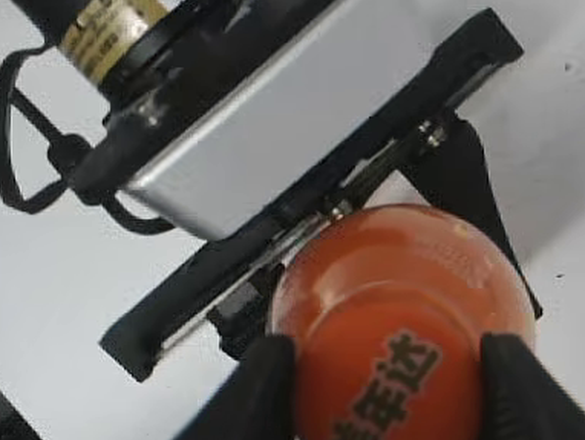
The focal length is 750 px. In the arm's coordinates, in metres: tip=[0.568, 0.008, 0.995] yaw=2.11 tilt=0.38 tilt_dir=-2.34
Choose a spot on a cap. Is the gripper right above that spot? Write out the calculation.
Cap: pixel (386, 387)
Going straight down, the gripper lands at: (390, 394)
Error right in the picture ≈ 0.001 m
Error up in the picture ≈ 0.005 m
Picture right, in the arm's axes = (cos(yaw), sin(yaw)) = (cos(2.11), sin(2.11)) = (-0.513, 0.858)
Picture up, in the arm's axes = (-sin(yaw), cos(yaw)) = (-0.858, -0.513)
Move = error right × picture right + error up × picture up = 0.001 × (-0.513, 0.858) + 0.005 × (-0.858, -0.513) = (-0.005, -0.002) m
New position = tip + move = (0.568, 0.008) + (-0.005, -0.002) = (0.563, 0.006) m
Length of the move = √((-0.005)² + (-0.002)²) = 0.005 m
Lined up (within 0.02 m)? 0.005 < 0.02, so yes
